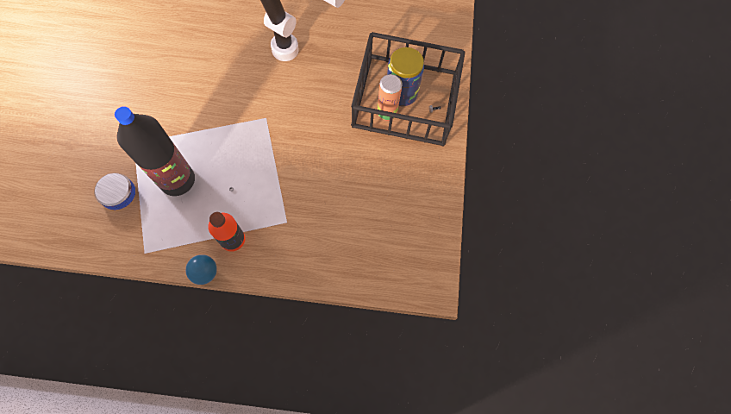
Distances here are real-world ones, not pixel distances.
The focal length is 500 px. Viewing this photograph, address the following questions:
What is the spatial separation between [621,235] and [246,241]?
144.8 cm

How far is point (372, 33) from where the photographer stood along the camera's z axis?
1.263m

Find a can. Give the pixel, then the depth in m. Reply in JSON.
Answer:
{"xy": [389, 94], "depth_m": 1.177}

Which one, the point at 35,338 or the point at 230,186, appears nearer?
the point at 230,186

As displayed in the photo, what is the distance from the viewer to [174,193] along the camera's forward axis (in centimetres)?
119.0

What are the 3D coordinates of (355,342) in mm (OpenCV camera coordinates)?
(-34, 471, 1729)

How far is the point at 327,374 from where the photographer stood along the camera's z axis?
5.546ft

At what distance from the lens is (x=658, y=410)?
1684 millimetres

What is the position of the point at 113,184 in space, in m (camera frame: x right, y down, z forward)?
(-0.593, -0.054, 1.174)

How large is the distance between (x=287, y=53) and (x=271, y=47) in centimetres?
4.6

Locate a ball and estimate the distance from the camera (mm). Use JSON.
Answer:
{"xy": [201, 269], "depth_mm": 1081}

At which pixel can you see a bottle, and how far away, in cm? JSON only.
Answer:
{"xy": [226, 231], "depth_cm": 105.6}

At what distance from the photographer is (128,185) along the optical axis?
1175mm

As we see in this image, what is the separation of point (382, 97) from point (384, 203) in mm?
258

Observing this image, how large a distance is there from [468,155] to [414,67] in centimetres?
86.5

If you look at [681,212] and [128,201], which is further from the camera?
[681,212]

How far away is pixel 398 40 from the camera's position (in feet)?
4.139

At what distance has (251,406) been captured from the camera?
162.9 centimetres

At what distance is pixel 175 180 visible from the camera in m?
1.137

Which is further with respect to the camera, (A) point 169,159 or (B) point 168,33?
(B) point 168,33

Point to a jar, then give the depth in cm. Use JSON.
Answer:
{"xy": [407, 72], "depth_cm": 118.1}
